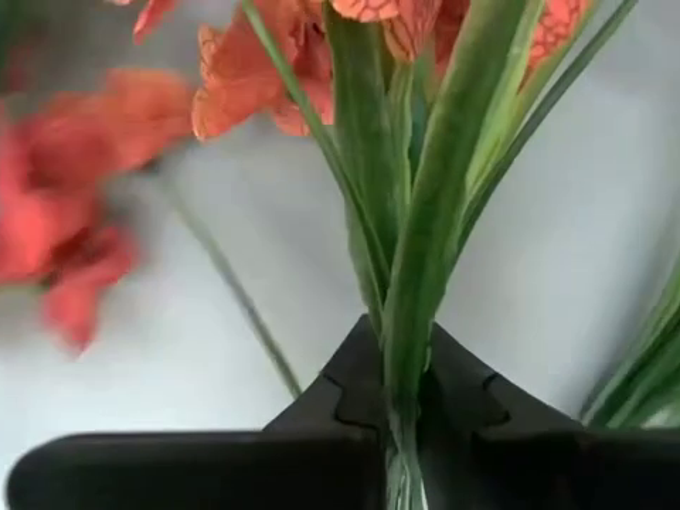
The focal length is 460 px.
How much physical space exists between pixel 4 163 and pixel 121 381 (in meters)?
0.066

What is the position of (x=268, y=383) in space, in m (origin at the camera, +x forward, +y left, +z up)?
(0.134, 0.021, -0.038)

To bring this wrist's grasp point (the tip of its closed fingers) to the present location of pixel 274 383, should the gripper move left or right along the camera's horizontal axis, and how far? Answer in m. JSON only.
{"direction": "left", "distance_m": 0.032}

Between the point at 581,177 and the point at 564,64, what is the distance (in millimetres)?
28

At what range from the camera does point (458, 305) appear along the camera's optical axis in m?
0.126

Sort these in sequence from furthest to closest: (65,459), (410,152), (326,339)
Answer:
(326,339), (410,152), (65,459)

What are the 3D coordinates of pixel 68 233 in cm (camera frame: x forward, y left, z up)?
(11.5, 6.8, 0.5)

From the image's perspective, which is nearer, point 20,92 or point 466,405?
point 466,405

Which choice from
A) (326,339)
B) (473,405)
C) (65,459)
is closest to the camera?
(65,459)

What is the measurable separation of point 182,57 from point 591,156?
0.333 feet

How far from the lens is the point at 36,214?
11.0 cm

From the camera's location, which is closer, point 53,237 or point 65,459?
point 65,459

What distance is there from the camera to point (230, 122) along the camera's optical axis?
106 millimetres

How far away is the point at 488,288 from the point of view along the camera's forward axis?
0.125m

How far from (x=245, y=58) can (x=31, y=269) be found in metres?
0.074

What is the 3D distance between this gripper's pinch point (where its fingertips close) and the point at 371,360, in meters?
0.031

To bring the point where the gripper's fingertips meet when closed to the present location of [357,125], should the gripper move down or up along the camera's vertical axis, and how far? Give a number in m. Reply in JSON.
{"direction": "up", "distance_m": 0.048}

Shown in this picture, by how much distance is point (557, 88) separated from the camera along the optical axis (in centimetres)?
10.7

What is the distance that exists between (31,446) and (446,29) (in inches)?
6.49

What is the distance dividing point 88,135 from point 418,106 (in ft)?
0.256

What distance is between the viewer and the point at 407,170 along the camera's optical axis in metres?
0.103

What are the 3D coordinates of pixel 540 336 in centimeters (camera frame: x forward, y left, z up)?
(12.9, -5.7, -2.3)

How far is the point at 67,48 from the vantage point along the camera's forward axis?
0.349 ft

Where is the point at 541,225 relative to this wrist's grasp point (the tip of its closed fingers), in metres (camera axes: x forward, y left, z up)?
(0.009, -0.040, 0.027)

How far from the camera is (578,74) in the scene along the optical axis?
106 mm

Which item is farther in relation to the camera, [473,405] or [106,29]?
[106,29]

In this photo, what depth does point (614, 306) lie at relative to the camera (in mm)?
126
